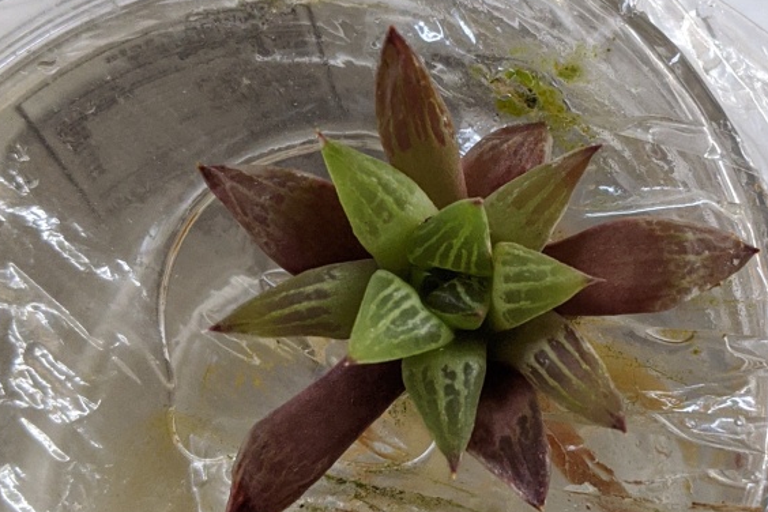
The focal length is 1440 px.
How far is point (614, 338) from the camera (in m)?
0.135
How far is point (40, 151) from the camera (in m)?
0.145
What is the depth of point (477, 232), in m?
0.109
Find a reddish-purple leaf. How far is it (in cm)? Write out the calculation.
Pixel: (646, 264)
Opposite edges: (548, 253), (755, 251)
Apparent size = √((755 - 548)² + (253 - 251)²) = 207 px
Physical size ≈ 1.7 cm
Distance = focal length × physical size / apparent size = 1440 × 1.7 / 207 = 11.8 cm
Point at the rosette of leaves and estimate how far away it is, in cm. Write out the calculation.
Pixel: (441, 290)
Opposite edges: (217, 331), (748, 245)
Apparent size = √((748 - 217)² + (331 - 245)²) = 538 px
Physical size ≈ 4.3 cm
Distance = focal length × physical size / apparent size = 1440 × 4.3 / 538 = 11.5 cm
